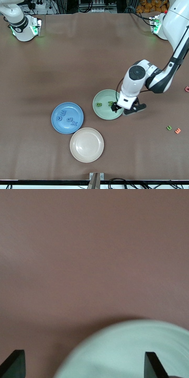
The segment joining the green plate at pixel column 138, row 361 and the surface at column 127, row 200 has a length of 18.1cm.
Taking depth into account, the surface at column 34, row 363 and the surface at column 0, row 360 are 3.6cm apart.
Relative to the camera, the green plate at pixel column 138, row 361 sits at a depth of 22.1cm.
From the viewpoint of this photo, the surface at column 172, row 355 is 22.2cm away.
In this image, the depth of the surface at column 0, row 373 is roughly 11.7cm.
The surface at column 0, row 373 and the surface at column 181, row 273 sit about 20.5cm from each other.
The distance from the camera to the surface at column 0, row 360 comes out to 21.6cm.
